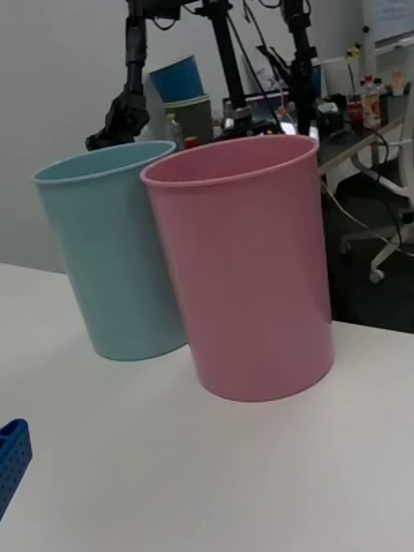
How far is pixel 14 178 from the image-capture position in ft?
5.93

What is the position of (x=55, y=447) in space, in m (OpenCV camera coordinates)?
(-0.143, 0.163, 0.506)

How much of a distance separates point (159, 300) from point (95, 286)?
0.07 m

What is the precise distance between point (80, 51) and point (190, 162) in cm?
164.5

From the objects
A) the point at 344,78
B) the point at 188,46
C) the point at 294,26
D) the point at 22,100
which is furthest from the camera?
the point at 344,78

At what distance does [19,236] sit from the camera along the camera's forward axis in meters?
1.85

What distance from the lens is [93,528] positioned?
40.6 centimetres

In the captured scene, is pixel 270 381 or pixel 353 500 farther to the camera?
pixel 270 381

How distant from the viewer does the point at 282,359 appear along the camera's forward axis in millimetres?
488

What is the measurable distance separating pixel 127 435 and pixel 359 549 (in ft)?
0.78

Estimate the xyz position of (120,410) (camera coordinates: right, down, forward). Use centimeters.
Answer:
(-8.7, 13.7, 53.8)

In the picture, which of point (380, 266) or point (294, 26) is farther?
point (380, 266)

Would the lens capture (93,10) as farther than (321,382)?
Yes

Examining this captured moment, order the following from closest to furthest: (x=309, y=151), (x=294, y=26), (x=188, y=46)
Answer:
1. (x=309, y=151)
2. (x=294, y=26)
3. (x=188, y=46)

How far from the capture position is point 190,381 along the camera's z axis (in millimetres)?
562

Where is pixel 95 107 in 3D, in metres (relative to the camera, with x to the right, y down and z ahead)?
(-0.428, -0.646, 2.044)

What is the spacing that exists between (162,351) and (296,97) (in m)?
0.70

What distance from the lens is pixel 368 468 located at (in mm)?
407

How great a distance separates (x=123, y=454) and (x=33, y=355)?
0.842 ft

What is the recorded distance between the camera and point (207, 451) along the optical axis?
46.0 centimetres

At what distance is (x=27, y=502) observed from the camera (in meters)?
0.45

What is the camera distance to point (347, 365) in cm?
53.4

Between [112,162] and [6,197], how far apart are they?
1.25 metres
